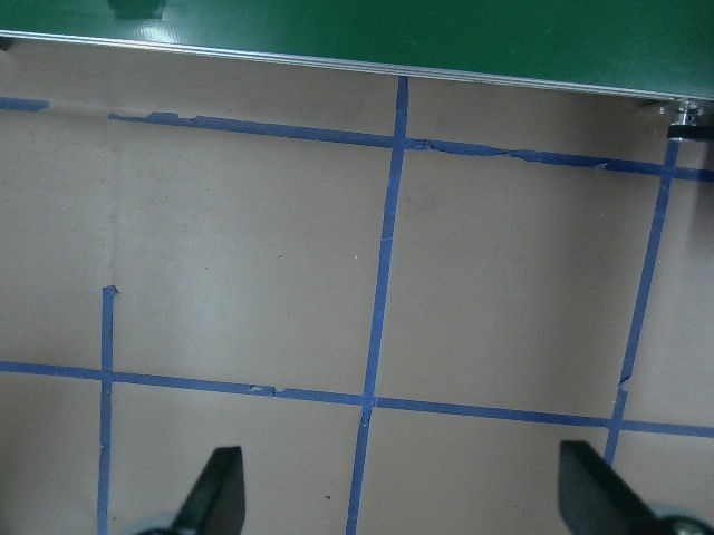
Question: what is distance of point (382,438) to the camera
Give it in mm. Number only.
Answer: 498

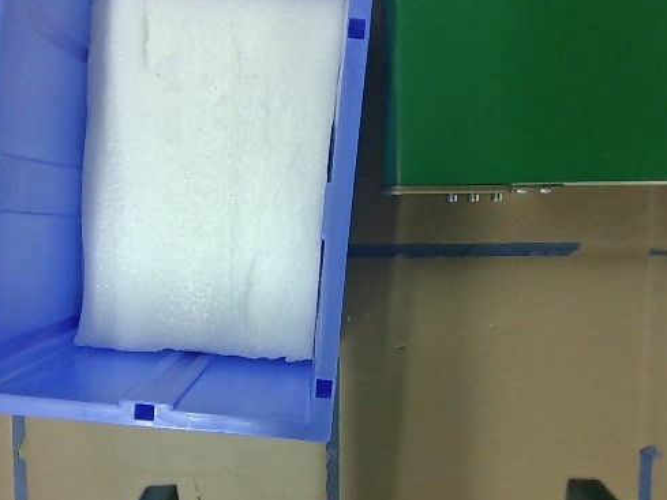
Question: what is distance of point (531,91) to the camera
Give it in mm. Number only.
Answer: 398

